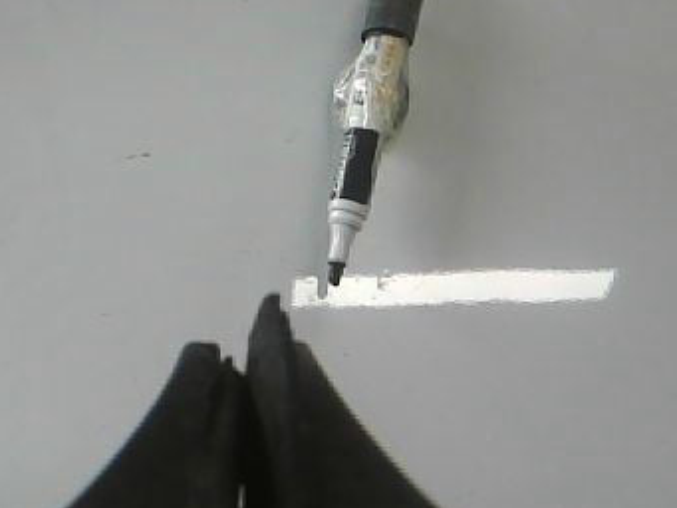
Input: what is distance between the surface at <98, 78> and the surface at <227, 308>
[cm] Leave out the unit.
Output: 10.5
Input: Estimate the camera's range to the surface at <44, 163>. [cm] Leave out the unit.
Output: 36.9
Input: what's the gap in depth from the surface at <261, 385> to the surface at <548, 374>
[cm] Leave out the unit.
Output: 25.9
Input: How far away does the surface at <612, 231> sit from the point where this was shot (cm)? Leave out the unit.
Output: 38.9
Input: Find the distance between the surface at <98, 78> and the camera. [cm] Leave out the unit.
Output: 37.6
